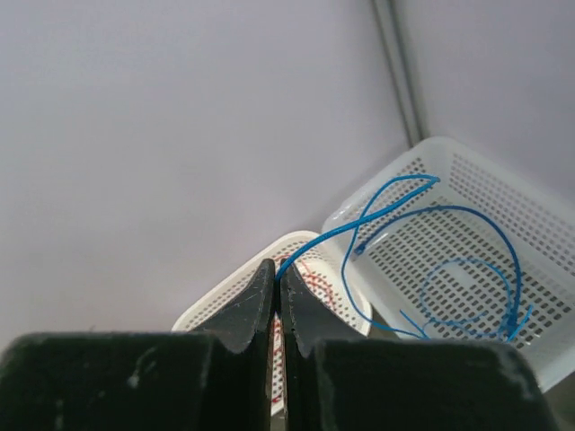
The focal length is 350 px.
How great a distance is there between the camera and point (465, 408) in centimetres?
3.0

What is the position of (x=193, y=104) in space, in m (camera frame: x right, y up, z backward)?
(-0.114, 0.138, -0.426)

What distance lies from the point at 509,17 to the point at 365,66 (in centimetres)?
20.2

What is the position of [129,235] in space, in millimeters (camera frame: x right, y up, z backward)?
(-226, -25, -503)

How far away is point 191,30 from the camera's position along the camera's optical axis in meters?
0.37

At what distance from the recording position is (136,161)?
438mm

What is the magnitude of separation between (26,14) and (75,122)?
0.10 m

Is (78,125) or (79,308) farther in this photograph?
(79,308)

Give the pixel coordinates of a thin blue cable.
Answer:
(400, 202)

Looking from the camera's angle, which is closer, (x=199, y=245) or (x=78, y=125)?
(x=78, y=125)

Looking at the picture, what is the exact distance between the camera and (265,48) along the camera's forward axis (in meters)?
0.42

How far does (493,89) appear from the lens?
40.7cm

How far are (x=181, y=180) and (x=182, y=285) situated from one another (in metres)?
0.22

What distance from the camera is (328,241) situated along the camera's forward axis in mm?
570

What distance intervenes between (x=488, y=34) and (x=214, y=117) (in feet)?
1.05

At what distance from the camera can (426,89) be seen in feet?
1.72

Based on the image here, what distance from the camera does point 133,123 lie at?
1.337 feet

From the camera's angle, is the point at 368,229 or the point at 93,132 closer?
the point at 93,132
